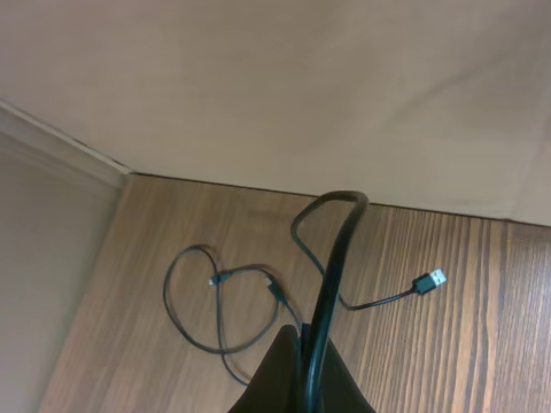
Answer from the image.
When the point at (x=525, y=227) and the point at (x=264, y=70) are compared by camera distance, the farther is the point at (x=525, y=227).
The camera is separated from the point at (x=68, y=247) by 26.4 in.
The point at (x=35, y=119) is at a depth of 22.7 in.
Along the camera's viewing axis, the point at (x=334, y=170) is 17.5 in out.
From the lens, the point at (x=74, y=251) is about 26.8 in away.
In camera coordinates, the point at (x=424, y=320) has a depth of 17.4 in.
